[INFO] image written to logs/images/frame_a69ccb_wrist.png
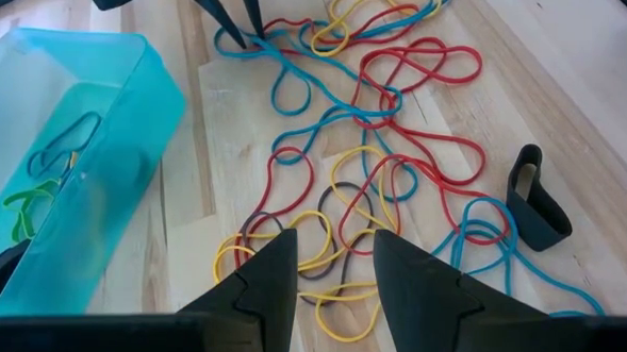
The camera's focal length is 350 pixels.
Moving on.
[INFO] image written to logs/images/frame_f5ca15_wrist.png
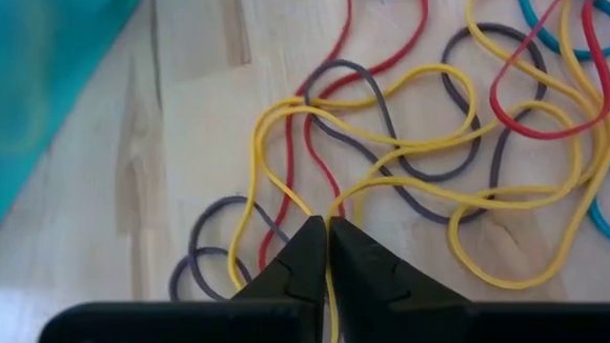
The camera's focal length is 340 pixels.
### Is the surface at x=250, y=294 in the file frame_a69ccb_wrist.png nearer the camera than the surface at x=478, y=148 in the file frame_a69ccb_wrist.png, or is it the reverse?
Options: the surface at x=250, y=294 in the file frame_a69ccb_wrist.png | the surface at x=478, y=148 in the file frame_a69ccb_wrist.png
the surface at x=250, y=294 in the file frame_a69ccb_wrist.png

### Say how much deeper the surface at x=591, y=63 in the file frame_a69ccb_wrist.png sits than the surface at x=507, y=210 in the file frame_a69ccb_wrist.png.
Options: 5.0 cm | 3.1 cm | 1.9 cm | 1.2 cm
3.1 cm

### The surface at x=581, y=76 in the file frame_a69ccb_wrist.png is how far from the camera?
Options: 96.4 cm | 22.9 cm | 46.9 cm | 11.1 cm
22.9 cm

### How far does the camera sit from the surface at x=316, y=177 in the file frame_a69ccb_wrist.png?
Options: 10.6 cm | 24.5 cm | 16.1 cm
24.5 cm

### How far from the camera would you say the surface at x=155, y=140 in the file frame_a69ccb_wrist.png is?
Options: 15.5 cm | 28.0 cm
28.0 cm

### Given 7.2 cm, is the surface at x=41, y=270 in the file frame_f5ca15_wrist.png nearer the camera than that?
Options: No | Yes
No

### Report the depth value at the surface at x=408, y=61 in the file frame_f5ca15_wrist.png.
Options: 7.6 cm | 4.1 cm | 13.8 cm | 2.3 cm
13.8 cm

